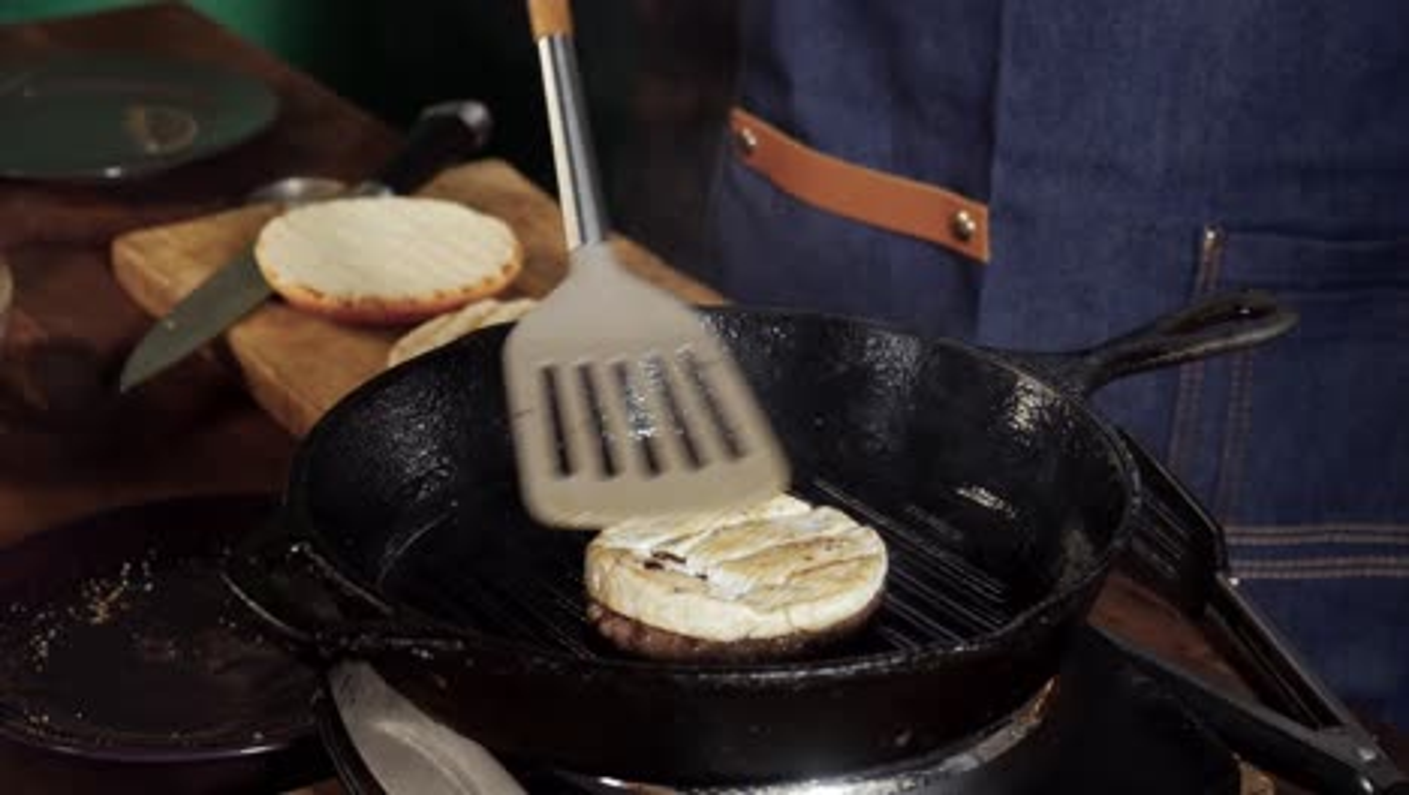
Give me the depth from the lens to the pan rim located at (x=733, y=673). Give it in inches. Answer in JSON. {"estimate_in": 33.6}
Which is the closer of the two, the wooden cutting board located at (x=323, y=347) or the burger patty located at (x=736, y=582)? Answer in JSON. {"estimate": "burger patty"}
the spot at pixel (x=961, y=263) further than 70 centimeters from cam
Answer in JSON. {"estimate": true}
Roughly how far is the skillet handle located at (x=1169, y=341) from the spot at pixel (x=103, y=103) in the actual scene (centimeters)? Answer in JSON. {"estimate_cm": 88.7}
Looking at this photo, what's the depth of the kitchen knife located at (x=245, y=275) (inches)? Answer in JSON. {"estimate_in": 56.4}
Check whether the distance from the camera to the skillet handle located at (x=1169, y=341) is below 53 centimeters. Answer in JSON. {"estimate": false}
